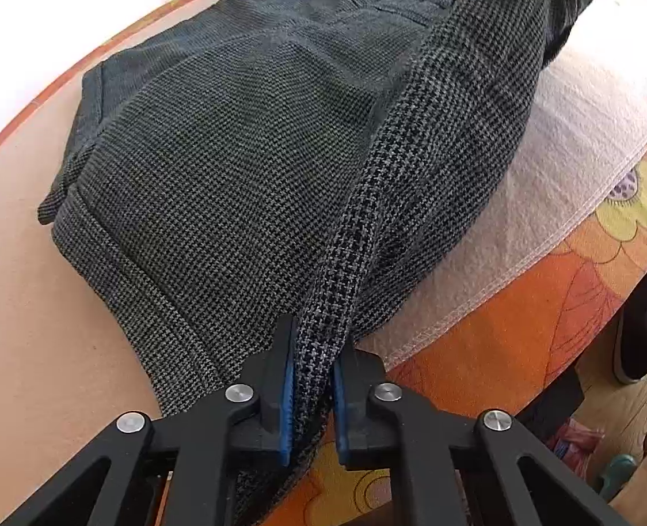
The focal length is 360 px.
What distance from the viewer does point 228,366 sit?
0.465 feet

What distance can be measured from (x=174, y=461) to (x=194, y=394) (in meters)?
0.080

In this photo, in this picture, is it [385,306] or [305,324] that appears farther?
[385,306]

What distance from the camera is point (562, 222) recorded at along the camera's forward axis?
168 mm

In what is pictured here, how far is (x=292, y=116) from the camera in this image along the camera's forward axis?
0.563 feet

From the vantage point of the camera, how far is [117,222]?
164mm

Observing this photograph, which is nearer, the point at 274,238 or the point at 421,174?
the point at 421,174

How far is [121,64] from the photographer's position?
27.9cm

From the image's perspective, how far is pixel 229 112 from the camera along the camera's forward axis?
0.567 ft

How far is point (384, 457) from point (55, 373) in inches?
8.94

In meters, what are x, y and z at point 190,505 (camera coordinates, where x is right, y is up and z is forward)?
(-0.021, -0.041, 0.045)

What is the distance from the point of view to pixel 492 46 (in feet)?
0.340

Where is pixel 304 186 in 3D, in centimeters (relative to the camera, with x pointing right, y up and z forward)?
(-0.9, 3.5, 15.7)

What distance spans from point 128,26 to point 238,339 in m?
0.562

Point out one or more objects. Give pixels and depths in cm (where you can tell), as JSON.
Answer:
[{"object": "pink-covered table", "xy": [9, 311]}, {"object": "orange flowered cloth", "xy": [550, 288], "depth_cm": 15.6}]

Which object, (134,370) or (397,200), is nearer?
(397,200)

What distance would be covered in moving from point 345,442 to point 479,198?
10.2cm

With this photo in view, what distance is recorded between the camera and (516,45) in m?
0.103
